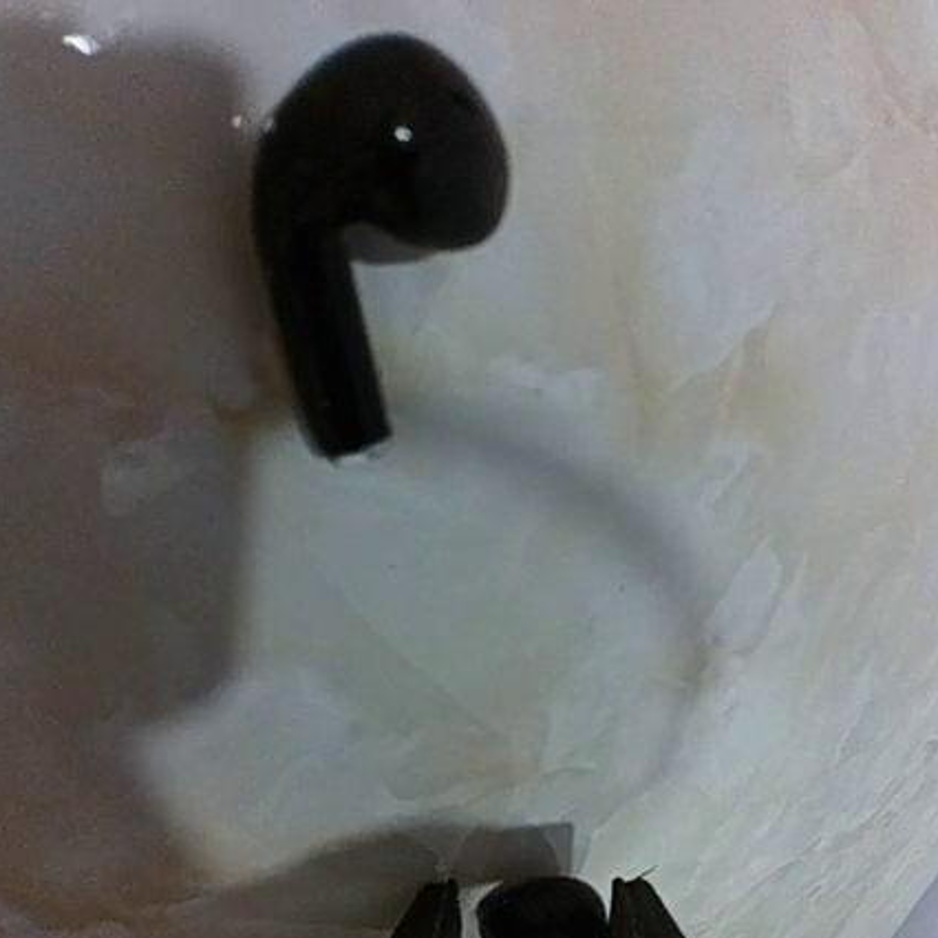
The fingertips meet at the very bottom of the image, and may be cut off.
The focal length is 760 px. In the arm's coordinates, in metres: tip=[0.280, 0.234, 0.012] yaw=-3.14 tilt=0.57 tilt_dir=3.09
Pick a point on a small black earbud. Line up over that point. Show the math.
Small black earbud: at (544, 925)
Where the gripper would land: (530, 911)
Error right in the picture ≈ 0.002 m
Error up in the picture ≈ -0.003 m
Picture right, in the arm's axes = (cos(yaw), sin(yaw)) = (cos(-3.14), sin(-3.14)) = (-1.000, -0.002)
Picture up, in the arm's axes = (-sin(yaw), cos(yaw)) = (0.002, -1.000)
Move = error right × picture right + error up × picture up = 0.002 × (-1.000, -0.002) + (-0.003) × (0.002, -1.000) = (-0.002, 0.003) m
Target = tip + move = (0.280, 0.234) + (-0.002, 0.003) = (0.278, 0.237) m
Distance to move = √((-0.002)² + 0.003²) = 0.004 m
Lined up before the move (within 0.02 m)? 0.004 < 0.02, so yes
